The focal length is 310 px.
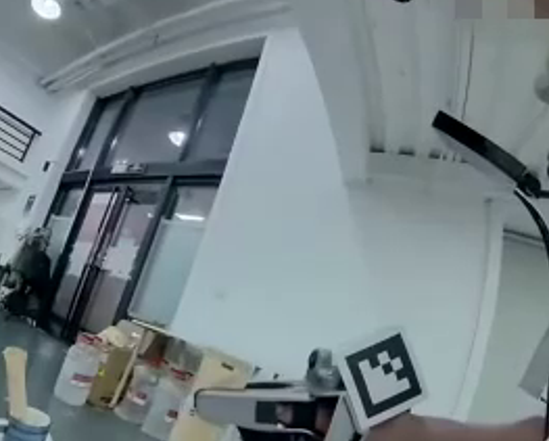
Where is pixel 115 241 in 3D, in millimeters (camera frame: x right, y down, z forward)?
(-2059, 200, 3870)

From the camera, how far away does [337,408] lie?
0.223 metres

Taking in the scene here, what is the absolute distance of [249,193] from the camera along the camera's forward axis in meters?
3.137

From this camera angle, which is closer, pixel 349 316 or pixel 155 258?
pixel 349 316

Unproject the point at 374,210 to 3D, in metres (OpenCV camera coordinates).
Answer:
(0.797, -0.097, 2.738)

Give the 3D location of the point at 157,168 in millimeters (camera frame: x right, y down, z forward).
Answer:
(-1470, -743, 4081)

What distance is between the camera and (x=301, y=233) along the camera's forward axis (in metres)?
2.822

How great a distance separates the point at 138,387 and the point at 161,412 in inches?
12.52

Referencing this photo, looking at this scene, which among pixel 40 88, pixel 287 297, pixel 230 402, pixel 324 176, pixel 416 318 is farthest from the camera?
pixel 40 88

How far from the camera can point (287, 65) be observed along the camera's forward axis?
3807 mm

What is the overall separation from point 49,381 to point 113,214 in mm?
2704

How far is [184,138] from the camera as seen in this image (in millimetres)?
4205

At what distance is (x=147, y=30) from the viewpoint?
4567 mm

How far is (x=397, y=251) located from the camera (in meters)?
2.545

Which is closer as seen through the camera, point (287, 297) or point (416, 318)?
point (416, 318)

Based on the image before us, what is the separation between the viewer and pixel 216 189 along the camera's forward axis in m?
3.786

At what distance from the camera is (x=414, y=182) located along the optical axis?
9.012ft

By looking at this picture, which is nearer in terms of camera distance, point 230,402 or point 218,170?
point 230,402

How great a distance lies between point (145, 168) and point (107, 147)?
121.6cm

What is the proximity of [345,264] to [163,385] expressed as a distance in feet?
5.442

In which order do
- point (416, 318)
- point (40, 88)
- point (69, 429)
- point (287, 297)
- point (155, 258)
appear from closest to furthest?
point (69, 429)
point (416, 318)
point (287, 297)
point (155, 258)
point (40, 88)

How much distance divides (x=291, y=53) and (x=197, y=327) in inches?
128.54

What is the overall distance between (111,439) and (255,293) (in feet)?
5.388
